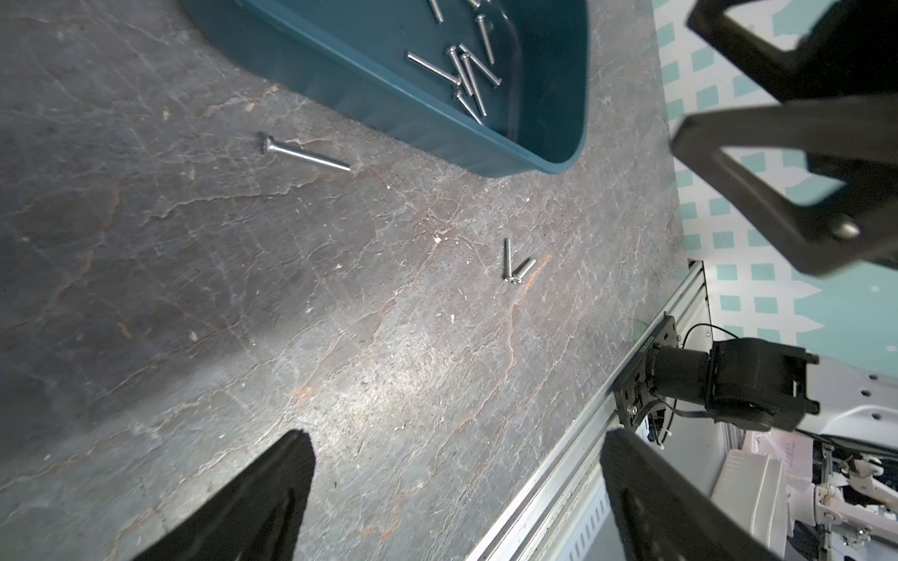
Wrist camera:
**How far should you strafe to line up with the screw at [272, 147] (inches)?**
3.5 in left

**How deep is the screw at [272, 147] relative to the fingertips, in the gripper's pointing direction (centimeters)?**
Approximately 10.1 cm

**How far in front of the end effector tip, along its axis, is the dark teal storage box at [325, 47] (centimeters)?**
Approximately 7.2 cm

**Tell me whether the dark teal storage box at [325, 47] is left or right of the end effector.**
Left

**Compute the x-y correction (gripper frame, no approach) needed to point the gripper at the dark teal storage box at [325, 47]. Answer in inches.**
1.8 in left / 4.1 in up

